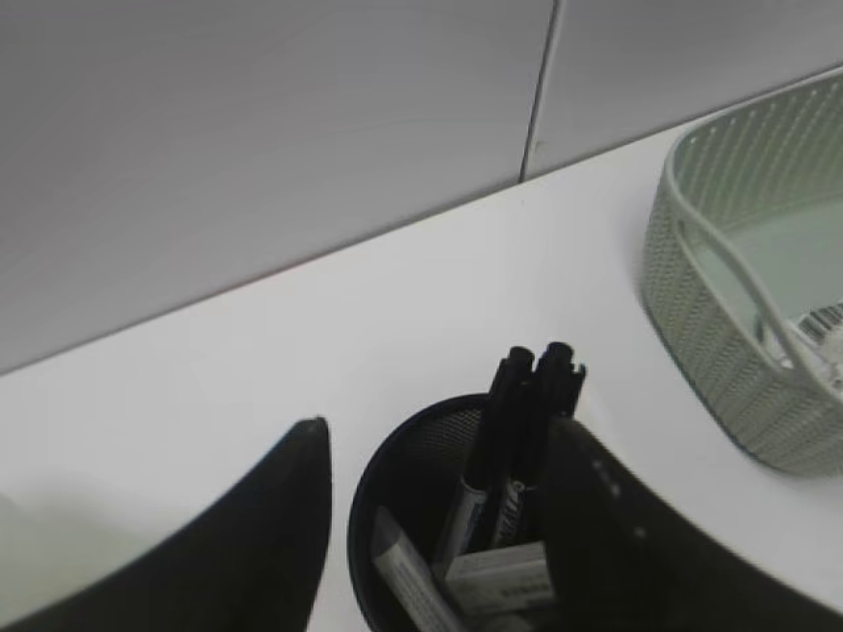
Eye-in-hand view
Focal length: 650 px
which direction should the robot hand go, and how much, to face the holder at [397, 489] straight on
[centimetres] Just the number. Positive means left and down.
[1.1, 5.0]

How close are the fingertips to the white eraser at [497, 573], distance-wise? [centimetres] Just the number.
8.6

I need the approach-axis distance from the fingertips to the holder at [397, 489]. [centimetres] Just the number.
6.2

